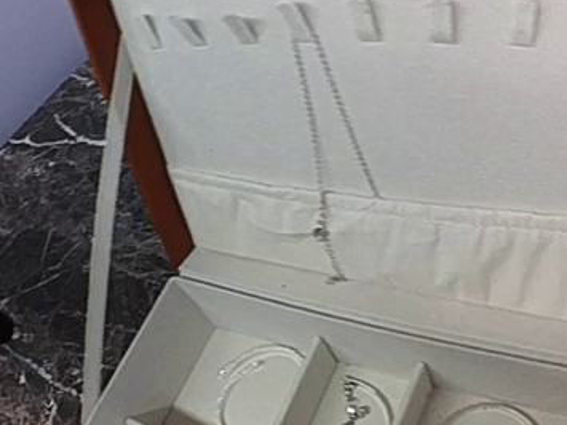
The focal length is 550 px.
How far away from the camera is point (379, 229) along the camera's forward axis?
0.751ft

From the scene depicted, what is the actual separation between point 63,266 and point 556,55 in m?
0.40

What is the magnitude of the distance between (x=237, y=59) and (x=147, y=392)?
0.19 metres

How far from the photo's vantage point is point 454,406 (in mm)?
256

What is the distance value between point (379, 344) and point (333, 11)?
15.2 cm

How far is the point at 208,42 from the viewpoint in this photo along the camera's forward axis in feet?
0.71

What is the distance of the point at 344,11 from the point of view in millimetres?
179

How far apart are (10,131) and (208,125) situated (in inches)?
21.06

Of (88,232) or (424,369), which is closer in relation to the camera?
(424,369)

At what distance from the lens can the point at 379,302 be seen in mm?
249

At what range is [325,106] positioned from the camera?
0.21 metres

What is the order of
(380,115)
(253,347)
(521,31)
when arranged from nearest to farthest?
1. (521,31)
2. (380,115)
3. (253,347)

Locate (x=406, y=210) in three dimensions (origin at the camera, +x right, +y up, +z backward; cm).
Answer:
(5.0, 0.1, -21.9)

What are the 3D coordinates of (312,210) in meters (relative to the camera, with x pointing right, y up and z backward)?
(0.013, 0.001, -0.244)

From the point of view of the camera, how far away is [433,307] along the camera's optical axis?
0.24 meters

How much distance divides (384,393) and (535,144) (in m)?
0.16

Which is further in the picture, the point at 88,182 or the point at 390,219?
the point at 88,182

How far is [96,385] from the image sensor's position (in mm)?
255

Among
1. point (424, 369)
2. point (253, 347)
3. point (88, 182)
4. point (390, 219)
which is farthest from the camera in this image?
point (88, 182)

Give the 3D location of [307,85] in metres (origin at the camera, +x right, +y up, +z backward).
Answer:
(0.009, 0.049, -0.207)

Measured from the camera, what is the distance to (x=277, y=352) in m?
0.31

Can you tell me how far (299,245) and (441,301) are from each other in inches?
2.84

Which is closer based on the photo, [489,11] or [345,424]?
[489,11]
